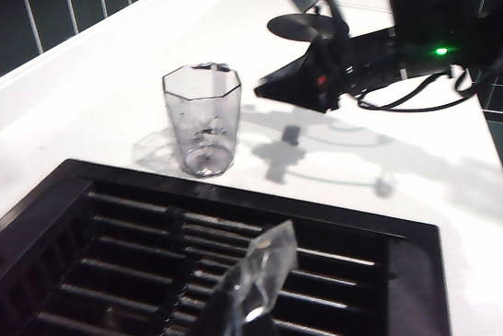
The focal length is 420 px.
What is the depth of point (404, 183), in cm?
46.1
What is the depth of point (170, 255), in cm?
43.8
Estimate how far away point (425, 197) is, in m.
0.443
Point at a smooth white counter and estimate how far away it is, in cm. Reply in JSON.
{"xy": [419, 167], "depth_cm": 48.5}
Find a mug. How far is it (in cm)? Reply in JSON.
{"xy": [203, 120], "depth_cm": 41.3}
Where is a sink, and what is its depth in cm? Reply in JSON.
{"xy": [410, 269], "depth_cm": 35.5}
